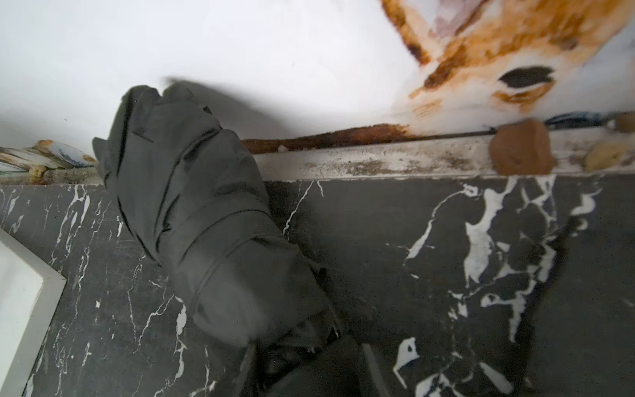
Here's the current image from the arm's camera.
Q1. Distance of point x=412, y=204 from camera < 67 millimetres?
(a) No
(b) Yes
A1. (a) No

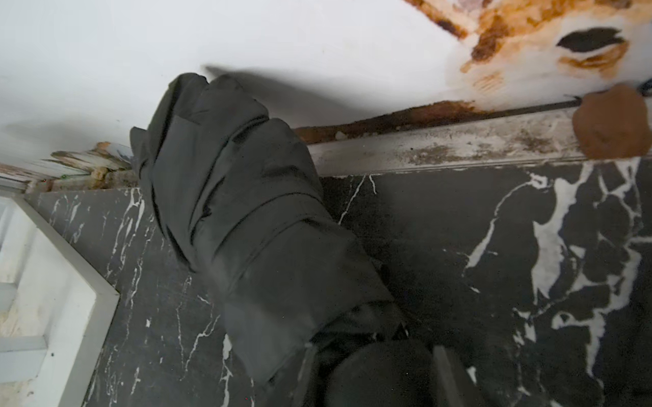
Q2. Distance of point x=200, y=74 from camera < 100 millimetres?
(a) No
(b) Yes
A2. (a) No

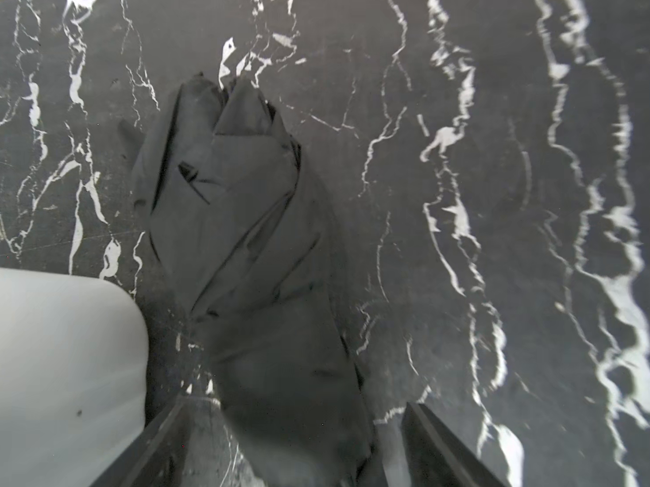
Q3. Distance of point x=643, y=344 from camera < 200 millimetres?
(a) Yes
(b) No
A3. (a) Yes

